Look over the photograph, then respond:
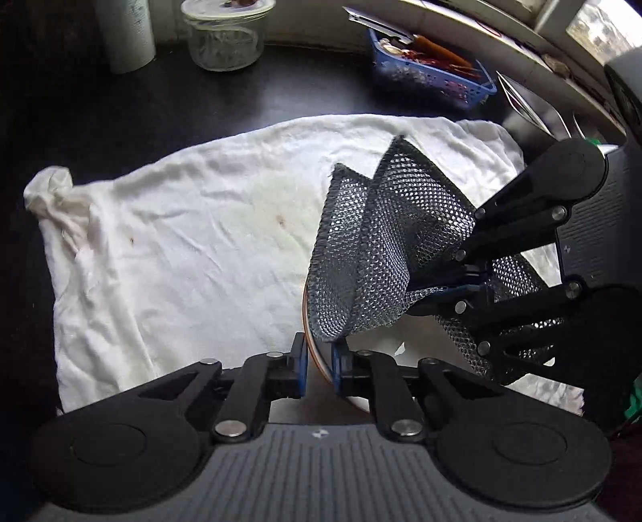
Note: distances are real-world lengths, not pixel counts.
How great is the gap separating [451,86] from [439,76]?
0.082 feet

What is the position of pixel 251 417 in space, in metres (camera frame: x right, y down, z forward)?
(-0.016, 0.035, 0.062)

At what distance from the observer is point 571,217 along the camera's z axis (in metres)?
0.10

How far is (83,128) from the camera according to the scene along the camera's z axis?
23.5 cm

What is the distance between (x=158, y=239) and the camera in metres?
0.21

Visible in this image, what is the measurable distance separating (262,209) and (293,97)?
0.490 ft

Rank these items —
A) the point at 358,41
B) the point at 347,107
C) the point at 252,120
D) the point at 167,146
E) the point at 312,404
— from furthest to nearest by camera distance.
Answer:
the point at 358,41
the point at 347,107
the point at 252,120
the point at 167,146
the point at 312,404

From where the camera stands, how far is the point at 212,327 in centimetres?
19.4

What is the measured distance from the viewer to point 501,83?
29.4cm

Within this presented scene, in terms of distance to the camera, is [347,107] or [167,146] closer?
[167,146]

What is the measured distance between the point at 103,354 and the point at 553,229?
278 mm

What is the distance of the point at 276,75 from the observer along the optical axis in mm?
299

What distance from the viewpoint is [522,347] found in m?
0.11

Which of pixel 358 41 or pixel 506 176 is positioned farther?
pixel 358 41

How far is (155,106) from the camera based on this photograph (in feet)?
0.85

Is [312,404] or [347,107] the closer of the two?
[312,404]

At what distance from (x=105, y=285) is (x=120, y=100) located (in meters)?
0.24

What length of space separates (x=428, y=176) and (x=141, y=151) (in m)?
0.25

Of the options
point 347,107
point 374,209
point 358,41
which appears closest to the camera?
point 374,209

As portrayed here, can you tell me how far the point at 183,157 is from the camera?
0.754ft

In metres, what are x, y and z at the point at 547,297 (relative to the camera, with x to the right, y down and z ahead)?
(0.101, 0.013, 0.104)

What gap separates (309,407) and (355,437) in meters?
0.14

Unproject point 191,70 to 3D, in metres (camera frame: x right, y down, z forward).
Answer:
(-0.157, -0.243, 0.286)
